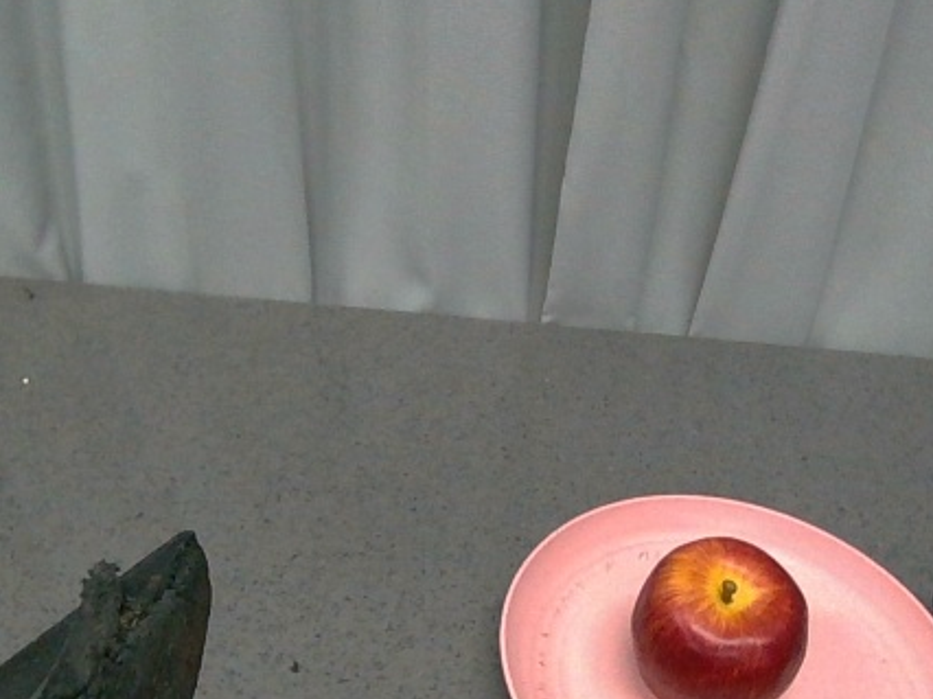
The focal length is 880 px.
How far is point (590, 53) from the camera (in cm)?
61.3
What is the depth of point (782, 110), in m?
0.624
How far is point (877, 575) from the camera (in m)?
0.472
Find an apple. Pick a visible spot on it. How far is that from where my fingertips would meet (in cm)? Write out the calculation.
Where the fingertips would meet: at (573, 564), depth ≈ 10.2 cm
Apple: at (717, 612), depth ≈ 38.3 cm
Forward = object depth − fingertip depth = 38.3 − 10.2 = 28.1 cm
Right of the fingertips ≈ 9.2 cm
Down from the fingertips ≈ 7.2 cm
Straight-line distance = √(forward² + right² + down²) = √(28.1² + 9.2² + 7.2²) = 30.4 cm
